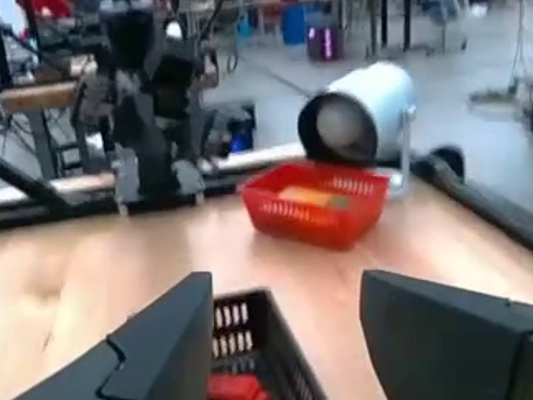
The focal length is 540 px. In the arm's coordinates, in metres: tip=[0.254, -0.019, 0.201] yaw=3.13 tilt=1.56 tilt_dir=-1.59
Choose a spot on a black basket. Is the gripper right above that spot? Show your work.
Black basket: at (249, 394)
Where the gripper would land: below the picture
Error right in the picture ≈ -0.029 m
Error up in the picture ≈ 0.208 m
Picture right, in the arm's axes = (cos(yaw), sin(yaw)) = (cos(3.13), sin(3.13)) = (-1.000, 0.012)
Picture up, in the arm's axes = (-sin(yaw), cos(yaw)) = (-0.012, -1.000)
Move = error right * picture right + error up * picture up = -0.029 * (-1.000, 0.012) + 0.208 * (-0.012, -1.000) = (0.027, -0.208) m
New position = tip + move = (0.254, -0.019) + (0.027, -0.208) = (0.281, -0.227) m
Distance to move = sqrt(0.027^2 + (-0.208)^2) = 0.210 m
Lined up (within 0.02 m)? 0.210 >= 0.02, so no
